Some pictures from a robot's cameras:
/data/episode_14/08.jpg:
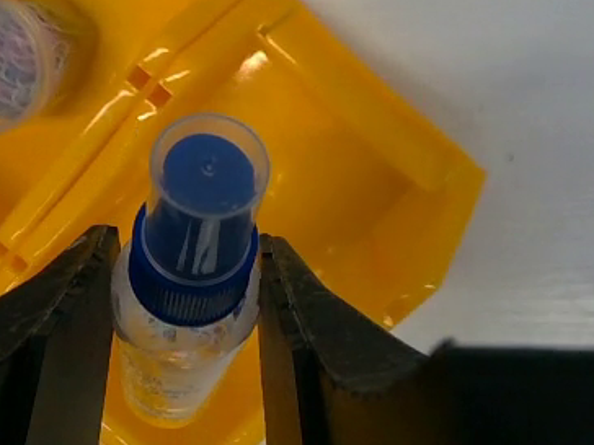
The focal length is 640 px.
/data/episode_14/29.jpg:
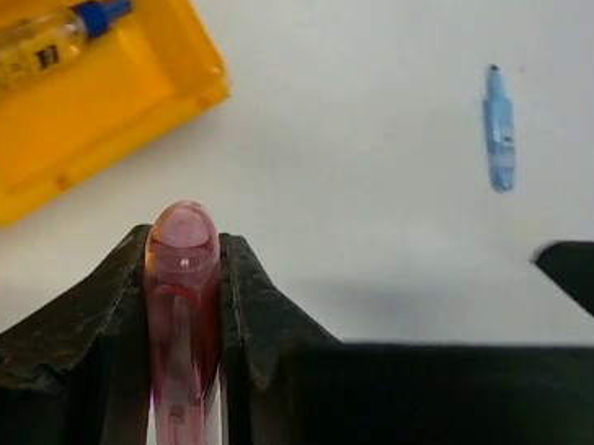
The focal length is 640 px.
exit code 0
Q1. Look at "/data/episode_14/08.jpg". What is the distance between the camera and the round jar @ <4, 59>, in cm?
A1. 25.0 cm

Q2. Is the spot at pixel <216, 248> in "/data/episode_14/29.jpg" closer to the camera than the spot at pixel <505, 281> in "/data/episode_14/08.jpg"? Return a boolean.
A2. True

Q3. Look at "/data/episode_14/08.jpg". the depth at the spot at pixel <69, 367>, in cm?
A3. 9.4 cm

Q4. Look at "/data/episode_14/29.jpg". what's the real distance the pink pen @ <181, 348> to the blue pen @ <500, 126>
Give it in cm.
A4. 52.3 cm

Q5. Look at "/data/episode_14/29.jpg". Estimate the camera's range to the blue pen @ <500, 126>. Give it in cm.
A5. 58.7 cm

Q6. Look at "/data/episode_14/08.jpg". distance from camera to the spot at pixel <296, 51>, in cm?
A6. 24.5 cm

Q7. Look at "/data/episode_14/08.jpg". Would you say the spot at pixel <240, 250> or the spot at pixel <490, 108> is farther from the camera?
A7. The spot at pixel <490, 108>

